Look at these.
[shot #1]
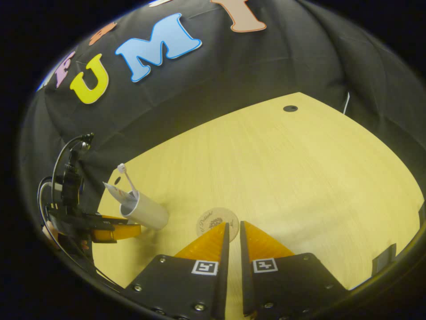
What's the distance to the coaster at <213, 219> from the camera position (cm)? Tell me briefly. Depth: 27.1 centimetres.
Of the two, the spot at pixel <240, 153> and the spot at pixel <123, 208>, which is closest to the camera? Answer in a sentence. The spot at pixel <123, 208> is closer.
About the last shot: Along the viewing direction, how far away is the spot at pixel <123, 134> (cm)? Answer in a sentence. I'd estimate 68.0 centimetres.
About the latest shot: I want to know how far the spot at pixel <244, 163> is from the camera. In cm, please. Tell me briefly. Approximately 35.5 centimetres.
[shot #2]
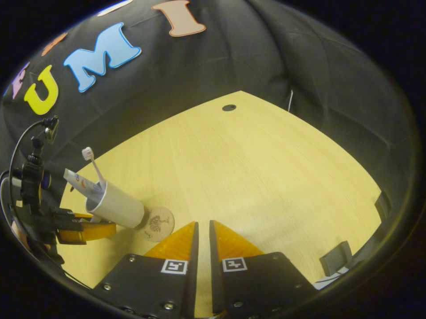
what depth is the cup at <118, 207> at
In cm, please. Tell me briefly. Depth: 19.3 centimetres.
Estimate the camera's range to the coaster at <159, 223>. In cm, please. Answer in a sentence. It's 25.9 centimetres away.
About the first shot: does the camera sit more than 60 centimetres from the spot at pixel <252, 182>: no
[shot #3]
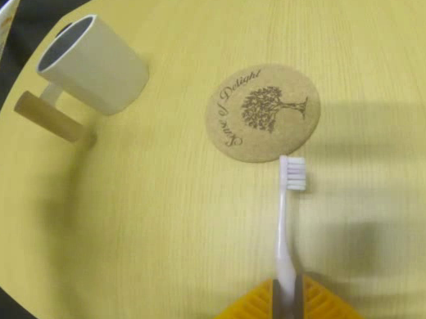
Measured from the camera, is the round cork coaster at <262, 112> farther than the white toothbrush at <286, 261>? yes
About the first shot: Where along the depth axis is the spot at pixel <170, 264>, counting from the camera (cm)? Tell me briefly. Looks like 6.4 centimetres.
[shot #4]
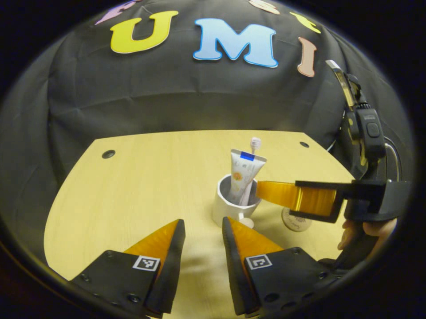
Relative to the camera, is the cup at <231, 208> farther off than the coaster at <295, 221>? no
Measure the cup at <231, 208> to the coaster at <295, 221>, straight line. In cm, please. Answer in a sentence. It's about 19.8 centimetres.
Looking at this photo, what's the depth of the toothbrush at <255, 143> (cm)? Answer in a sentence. The depth is 23.9 centimetres.
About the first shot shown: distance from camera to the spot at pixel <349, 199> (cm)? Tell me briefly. Somewhere near 16.0 centimetres.
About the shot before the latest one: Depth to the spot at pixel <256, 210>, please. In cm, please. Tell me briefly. 18.2 centimetres.
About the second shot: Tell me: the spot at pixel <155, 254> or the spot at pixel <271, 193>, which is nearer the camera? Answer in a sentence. That would be the spot at pixel <155, 254>.
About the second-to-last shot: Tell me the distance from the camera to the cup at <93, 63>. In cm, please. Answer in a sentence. The camera is 21.2 centimetres from the cup at <93, 63>.
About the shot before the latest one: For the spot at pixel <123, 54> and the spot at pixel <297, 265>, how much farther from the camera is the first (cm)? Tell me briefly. Estimated 8.5 centimetres.
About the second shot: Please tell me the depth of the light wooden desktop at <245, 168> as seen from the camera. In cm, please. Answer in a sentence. It's 30.9 centimetres away.
